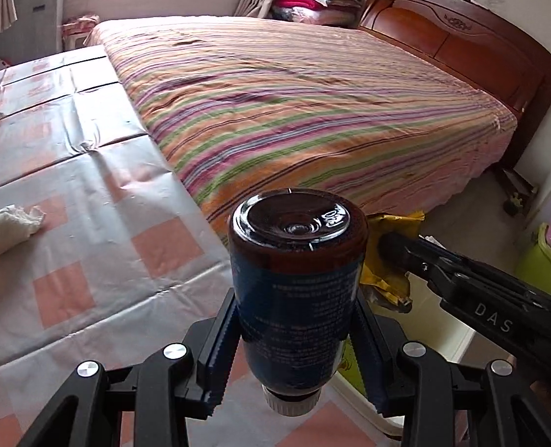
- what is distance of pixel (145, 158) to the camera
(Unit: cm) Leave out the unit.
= 36.3
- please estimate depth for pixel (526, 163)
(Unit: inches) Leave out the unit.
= 60.2
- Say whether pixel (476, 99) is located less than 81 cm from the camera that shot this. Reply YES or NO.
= NO
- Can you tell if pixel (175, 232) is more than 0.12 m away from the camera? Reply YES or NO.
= YES
